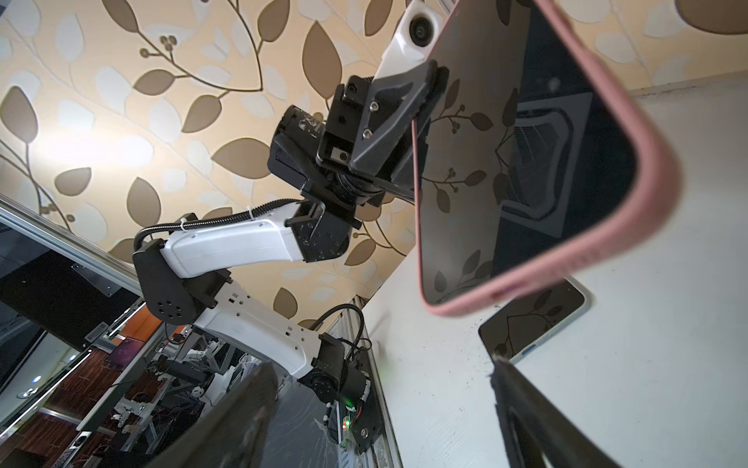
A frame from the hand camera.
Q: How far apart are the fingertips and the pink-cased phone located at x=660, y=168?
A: approximately 0.092 m
